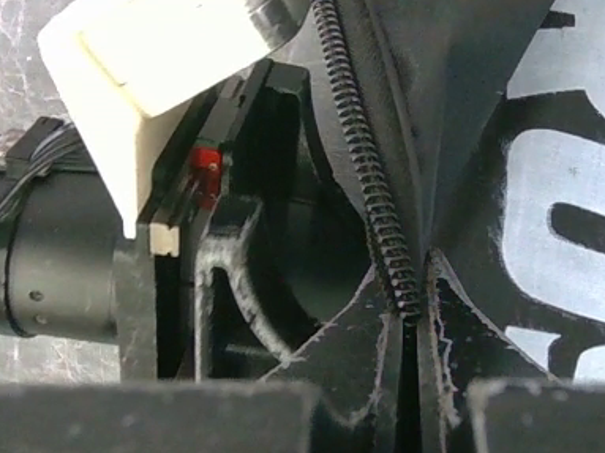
Input: Need to know the nearer one: the spot at column 305, row 362 or the spot at column 261, row 229.
A: the spot at column 261, row 229 B: the spot at column 305, row 362
Output: B
Input: Need to know the nearer one: the spot at column 485, row 355 or the spot at column 544, row 325.
A: the spot at column 485, row 355 B: the spot at column 544, row 325
Output: A
Input: Need to know the nearer one: the spot at column 82, row 221 or the spot at column 427, row 352.
A: the spot at column 82, row 221 B: the spot at column 427, row 352
Output: B
Input: The spot at column 98, row 62 to the spot at column 305, row 362, how far?
A: 5.8 in B: 3.6 in
Output: B
Input: Give an estimate of the distance between the spot at column 261, row 229 and the spot at column 485, row 355.
A: 3.6 in B: 1.9 in
Output: A
Input: the depth at the spot at column 98, row 62?
A: 12.2 in B: 5.9 in
Output: B
